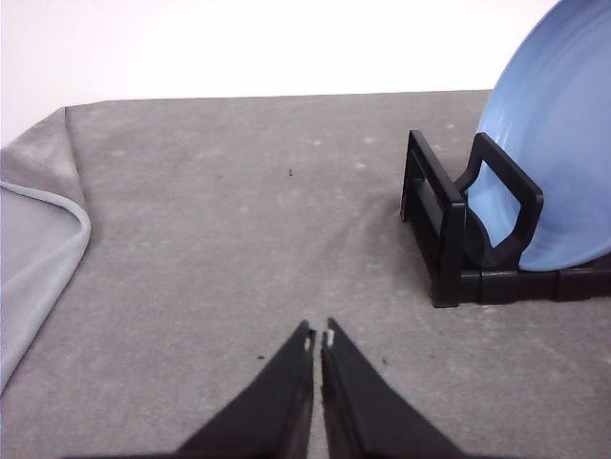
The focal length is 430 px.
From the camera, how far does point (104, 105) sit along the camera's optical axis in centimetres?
68.1

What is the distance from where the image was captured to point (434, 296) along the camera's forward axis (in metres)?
0.281

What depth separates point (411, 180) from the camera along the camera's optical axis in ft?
1.141

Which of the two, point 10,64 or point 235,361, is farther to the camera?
point 10,64

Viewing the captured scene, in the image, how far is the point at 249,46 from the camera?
0.649 m

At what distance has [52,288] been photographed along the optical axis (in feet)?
0.988

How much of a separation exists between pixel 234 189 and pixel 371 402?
36.8 centimetres

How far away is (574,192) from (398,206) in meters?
0.143

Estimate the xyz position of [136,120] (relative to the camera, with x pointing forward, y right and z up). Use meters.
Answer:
(0.616, -0.256, 0.154)

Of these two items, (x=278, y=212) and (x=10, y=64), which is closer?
(x=278, y=212)

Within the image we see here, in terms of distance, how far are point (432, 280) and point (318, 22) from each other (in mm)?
487

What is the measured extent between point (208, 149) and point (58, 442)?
1.187 ft

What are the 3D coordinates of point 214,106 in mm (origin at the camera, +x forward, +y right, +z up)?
(655, -156, 184)

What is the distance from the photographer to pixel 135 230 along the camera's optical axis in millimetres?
373

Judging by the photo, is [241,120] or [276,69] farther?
[276,69]

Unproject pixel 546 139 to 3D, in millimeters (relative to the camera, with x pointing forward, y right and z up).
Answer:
(322, 169, 66)

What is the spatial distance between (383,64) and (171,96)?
13.15 inches

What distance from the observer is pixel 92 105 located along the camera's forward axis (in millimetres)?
684

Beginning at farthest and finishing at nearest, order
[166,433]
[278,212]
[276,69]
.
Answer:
[276,69] > [278,212] > [166,433]

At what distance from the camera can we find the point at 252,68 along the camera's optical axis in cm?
66.5

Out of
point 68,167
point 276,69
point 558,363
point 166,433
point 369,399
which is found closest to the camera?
point 369,399

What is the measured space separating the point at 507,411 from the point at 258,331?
145 millimetres

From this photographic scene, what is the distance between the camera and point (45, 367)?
0.252m
